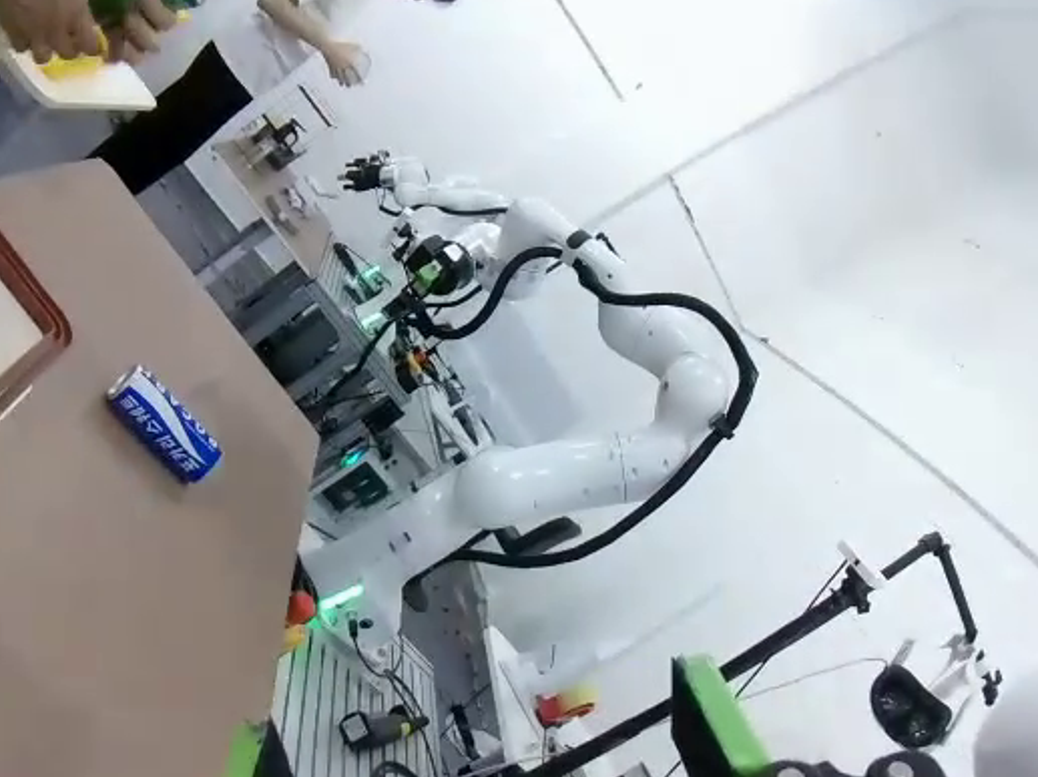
required jaw opening for the blue can (centimeters): 6.1
the blue can distance from viewpoint (centimeters): 74.0
